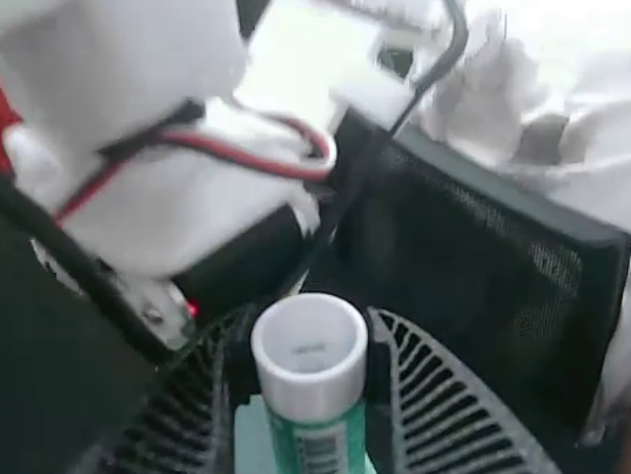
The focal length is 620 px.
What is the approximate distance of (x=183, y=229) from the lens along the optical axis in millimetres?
184

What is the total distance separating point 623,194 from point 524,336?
0.431ft

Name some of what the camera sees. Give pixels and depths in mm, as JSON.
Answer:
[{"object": "glue stick", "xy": [313, 458], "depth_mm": 139}]

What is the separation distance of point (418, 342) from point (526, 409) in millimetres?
386

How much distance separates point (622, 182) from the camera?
455 mm

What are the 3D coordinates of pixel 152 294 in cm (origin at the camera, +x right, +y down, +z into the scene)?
(-4.7, 1.7, 18.7)

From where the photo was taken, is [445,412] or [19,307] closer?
[445,412]

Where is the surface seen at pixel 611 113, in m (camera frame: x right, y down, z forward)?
(0.230, -0.096, 0.469)

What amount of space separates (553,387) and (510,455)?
40.9 cm

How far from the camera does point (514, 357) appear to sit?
0.48 m

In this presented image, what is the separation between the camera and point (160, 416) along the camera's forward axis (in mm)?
104

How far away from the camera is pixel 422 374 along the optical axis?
0.365 feet

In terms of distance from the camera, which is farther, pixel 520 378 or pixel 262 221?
pixel 520 378

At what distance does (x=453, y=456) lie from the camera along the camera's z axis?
90 mm

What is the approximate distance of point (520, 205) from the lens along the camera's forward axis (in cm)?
42.7

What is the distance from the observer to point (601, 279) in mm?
397

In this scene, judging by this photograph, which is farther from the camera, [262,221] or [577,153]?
[577,153]

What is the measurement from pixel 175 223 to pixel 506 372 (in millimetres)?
376
